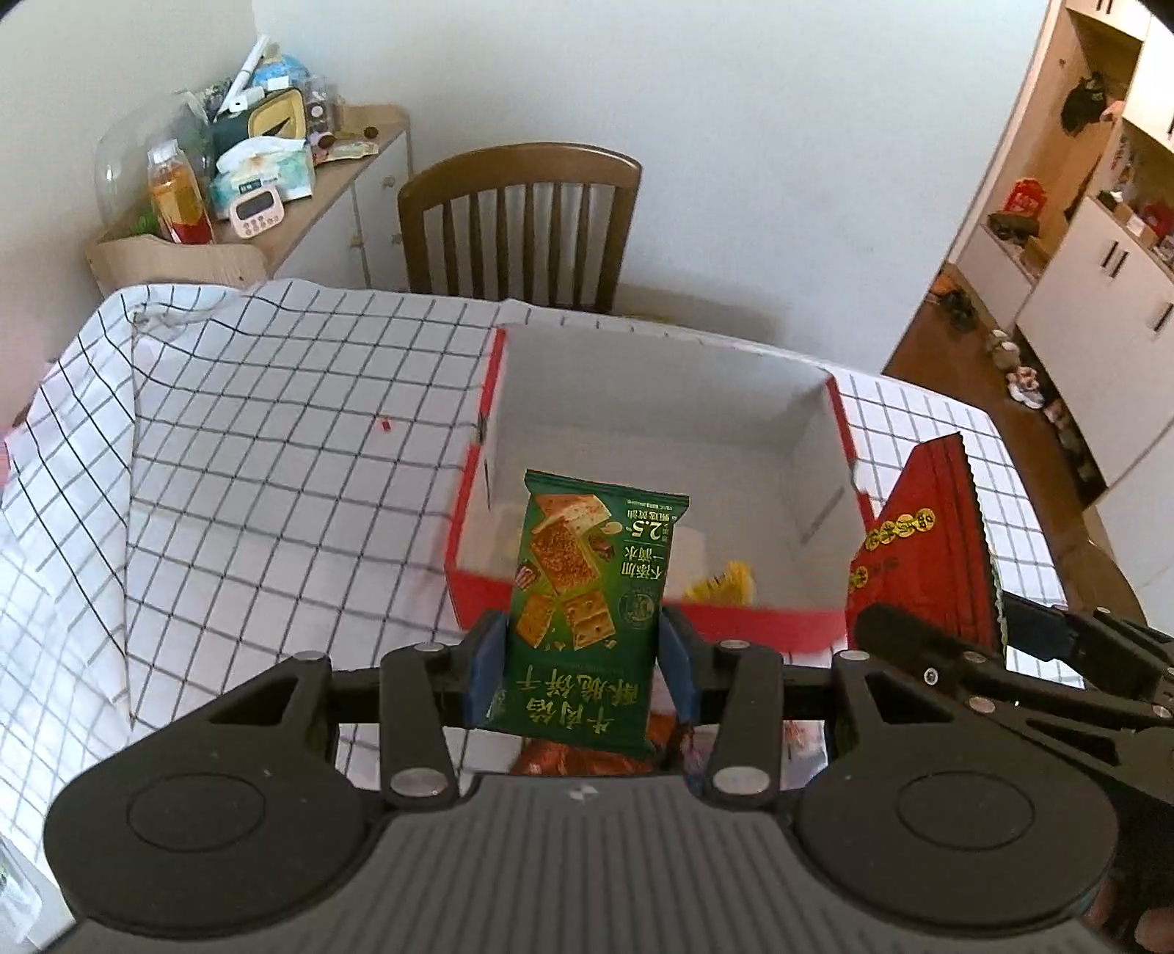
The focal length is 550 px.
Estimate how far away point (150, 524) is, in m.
0.391
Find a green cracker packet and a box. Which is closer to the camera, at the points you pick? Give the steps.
Green cracker packet: at (593, 555), depth: about 15.0 cm
Box: at (743, 432), depth: about 48.7 cm
Compare the depths: 15.0 < 48.7
Closer to the camera: green cracker packet
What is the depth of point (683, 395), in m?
0.459
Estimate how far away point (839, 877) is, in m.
0.041
